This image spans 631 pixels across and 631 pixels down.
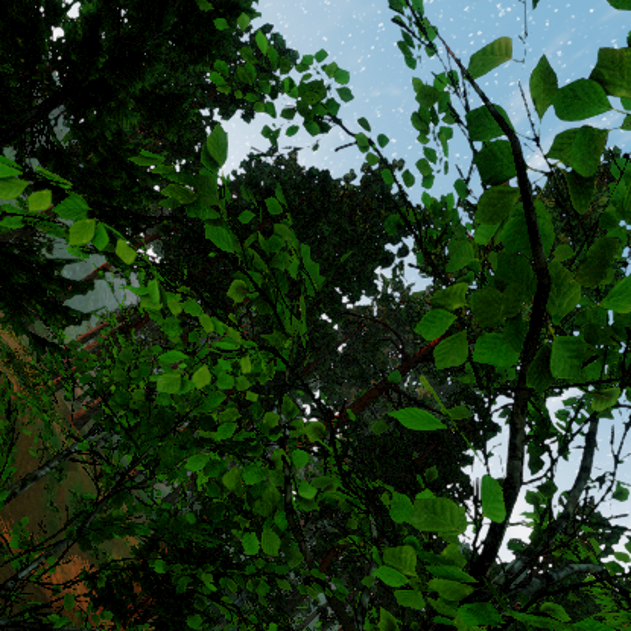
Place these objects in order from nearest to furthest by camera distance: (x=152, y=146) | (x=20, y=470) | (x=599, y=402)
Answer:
(x=599, y=402) → (x=20, y=470) → (x=152, y=146)

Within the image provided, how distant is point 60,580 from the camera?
18629mm

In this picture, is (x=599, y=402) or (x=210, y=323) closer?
(x=599, y=402)

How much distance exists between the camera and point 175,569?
12.2ft

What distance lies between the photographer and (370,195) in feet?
158

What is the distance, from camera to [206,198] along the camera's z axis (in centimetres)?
439

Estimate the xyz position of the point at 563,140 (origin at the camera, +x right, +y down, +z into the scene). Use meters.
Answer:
(1.41, -0.98, 3.20)

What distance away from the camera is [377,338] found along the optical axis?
65437 millimetres

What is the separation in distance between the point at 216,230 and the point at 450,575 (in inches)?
132

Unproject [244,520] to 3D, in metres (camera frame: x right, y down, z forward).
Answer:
(-0.82, 2.33, 5.16)

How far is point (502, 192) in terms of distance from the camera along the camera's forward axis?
3.49 meters

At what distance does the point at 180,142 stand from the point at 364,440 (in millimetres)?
26673

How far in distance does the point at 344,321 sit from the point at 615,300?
4034 centimetres

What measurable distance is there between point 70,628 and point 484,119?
198 inches

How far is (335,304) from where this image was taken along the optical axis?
44094 millimetres

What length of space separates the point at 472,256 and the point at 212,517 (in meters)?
3.91

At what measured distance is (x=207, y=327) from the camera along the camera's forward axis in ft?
11.1

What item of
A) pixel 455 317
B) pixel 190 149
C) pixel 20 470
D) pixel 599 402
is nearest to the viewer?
pixel 599 402

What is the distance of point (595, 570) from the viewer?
710cm

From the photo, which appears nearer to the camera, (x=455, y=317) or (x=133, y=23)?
(x=455, y=317)

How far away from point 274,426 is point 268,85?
3825mm

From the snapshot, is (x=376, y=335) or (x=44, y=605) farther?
(x=376, y=335)

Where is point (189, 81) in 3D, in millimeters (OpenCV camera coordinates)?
(-8858, -15602, 34856)
